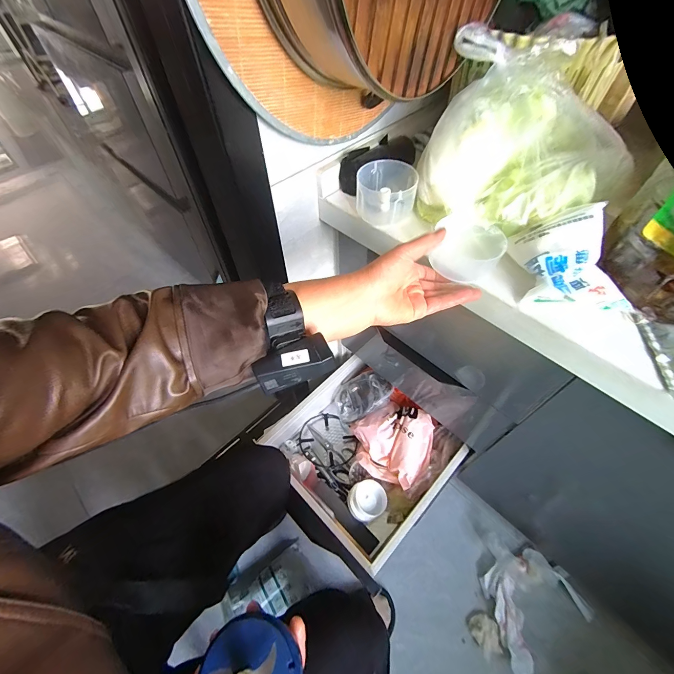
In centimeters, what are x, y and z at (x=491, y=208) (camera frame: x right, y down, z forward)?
(20.4, -16.9, 43.4)

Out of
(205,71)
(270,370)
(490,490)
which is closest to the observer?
(270,370)

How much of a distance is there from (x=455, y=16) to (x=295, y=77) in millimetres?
198

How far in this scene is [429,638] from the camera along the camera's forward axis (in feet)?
2.585

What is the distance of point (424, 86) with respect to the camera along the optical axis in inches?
15.83

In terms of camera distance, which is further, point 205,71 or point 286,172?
point 286,172

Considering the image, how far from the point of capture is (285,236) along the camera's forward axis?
550mm

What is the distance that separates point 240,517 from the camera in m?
0.488

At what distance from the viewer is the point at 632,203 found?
39.6 centimetres

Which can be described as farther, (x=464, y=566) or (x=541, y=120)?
(x=464, y=566)

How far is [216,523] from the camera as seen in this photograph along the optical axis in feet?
1.534

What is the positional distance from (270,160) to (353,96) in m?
0.156

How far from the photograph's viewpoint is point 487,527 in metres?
0.881

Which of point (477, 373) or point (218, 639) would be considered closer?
point (218, 639)

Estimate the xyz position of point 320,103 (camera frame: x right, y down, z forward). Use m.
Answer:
(-0.021, -0.304, 0.428)

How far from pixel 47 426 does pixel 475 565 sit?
1005mm

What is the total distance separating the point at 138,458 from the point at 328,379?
2.174ft

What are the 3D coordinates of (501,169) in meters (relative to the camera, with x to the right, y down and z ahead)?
(0.218, -0.222, 0.436)

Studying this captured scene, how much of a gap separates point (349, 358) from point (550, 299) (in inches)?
23.69

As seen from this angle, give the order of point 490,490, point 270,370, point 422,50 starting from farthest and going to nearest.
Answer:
point 490,490 > point 422,50 > point 270,370

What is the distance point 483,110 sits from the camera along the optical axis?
0.390 metres

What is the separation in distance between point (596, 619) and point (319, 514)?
0.736 metres

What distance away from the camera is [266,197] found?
48.7 cm
